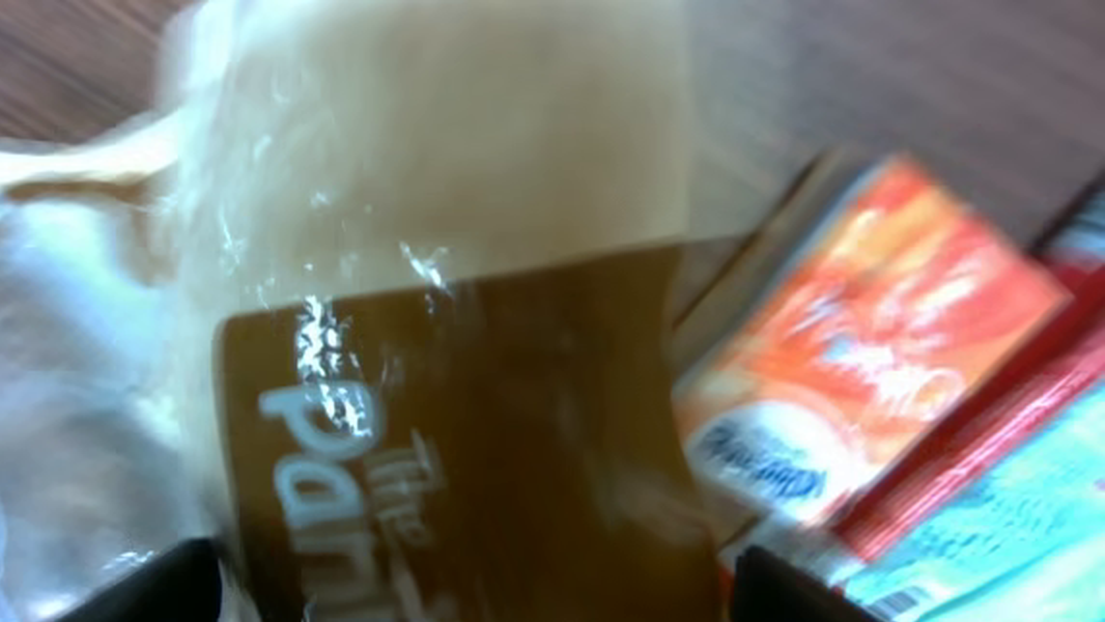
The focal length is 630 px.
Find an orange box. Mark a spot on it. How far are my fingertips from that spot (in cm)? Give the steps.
Where the fingertips would meet: pixel (479, 575), depth ≈ 9.5 cm
Orange box: pixel (908, 298), depth ≈ 12.9 cm
Forward = object depth − fingertip depth = 12.9 − 9.5 = 3.4 cm
Right of the fingertips ≈ 8.9 cm
Down from the fingertips ≈ -4.5 cm
Total distance = √(forward² + right² + down²) = √(3.4² + 8.9² + (-4.5)²) = 10.5 cm
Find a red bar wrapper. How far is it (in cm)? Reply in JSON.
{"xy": [1051, 369], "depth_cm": 13.2}
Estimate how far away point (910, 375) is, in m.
0.13
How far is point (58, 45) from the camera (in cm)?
15.3
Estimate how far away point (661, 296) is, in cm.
15.3
